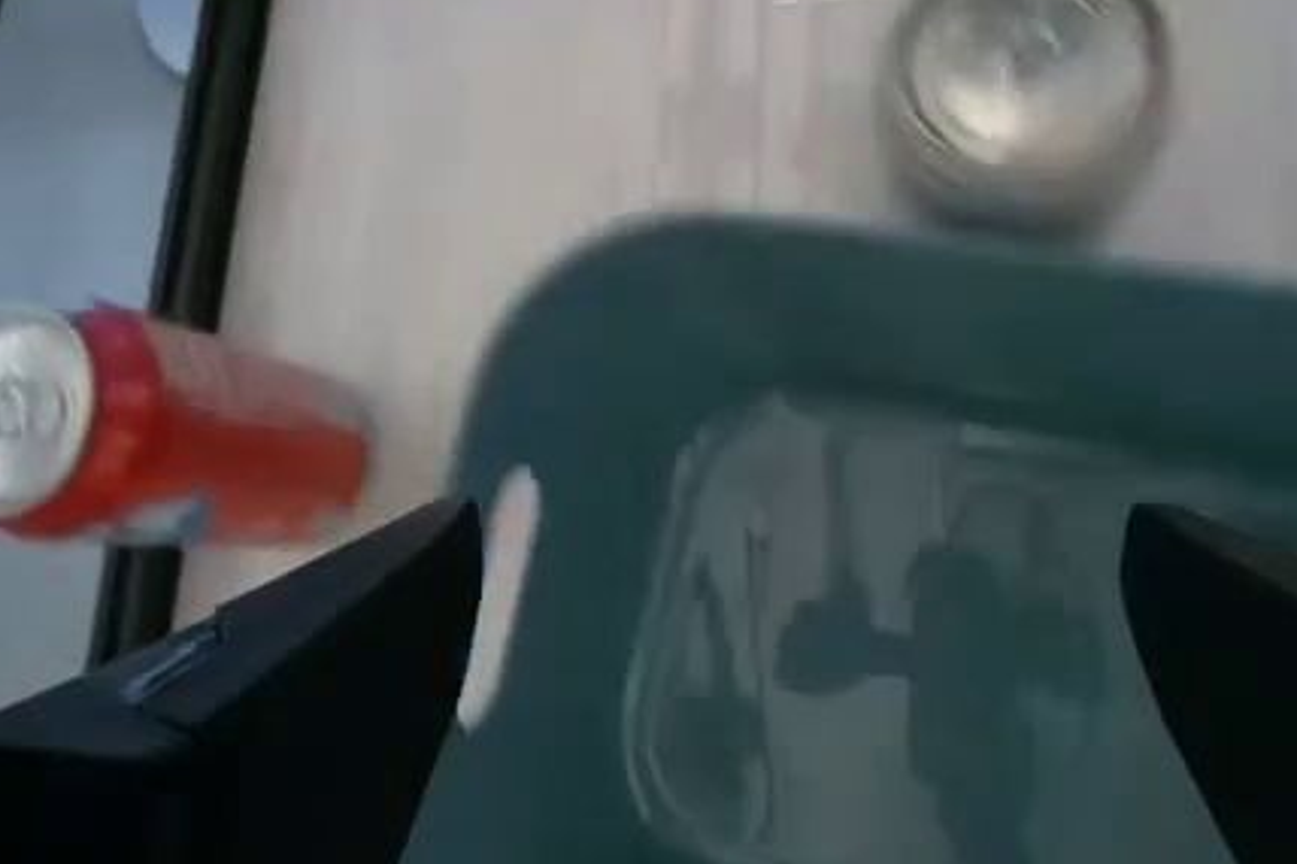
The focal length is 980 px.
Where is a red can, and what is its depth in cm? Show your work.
Position in the image: (131, 422)
Opposite edges: (139, 541), (146, 314)
Apparent size = √((146 - 139)² + (541 - 314)²) = 227 px
Actual size ≈ 6.3 cm
Distance = focal length × actual size / apparent size = 980 × 6.3 / 227 = 27.2 cm
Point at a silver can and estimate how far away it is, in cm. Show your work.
Position in the image: (1025, 68)
Opposite edges: (887, 59), (1168, 106)
Apparent size = √((1168 - 887)² + (106 - 59)²) = 285 px
Actual size ≈ 5.7 cm
Distance = focal length × actual size / apparent size = 980 × 5.7 / 285 = 19.6 cm
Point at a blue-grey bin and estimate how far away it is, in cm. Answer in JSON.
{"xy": [977, 401], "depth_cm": 29.7}
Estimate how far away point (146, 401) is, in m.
0.254
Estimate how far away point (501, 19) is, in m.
0.384
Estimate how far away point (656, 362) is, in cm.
27.2
